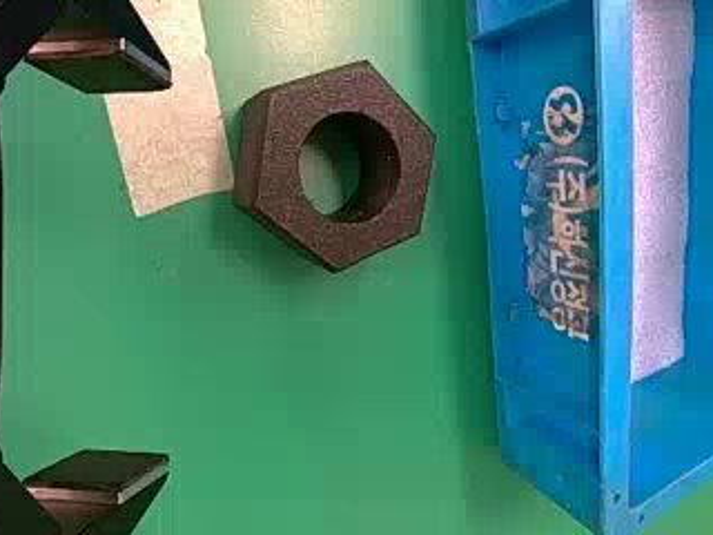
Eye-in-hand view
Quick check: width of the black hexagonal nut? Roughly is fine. Probably around 93 mm.
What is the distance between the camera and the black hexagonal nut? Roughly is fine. 215 mm from the camera.
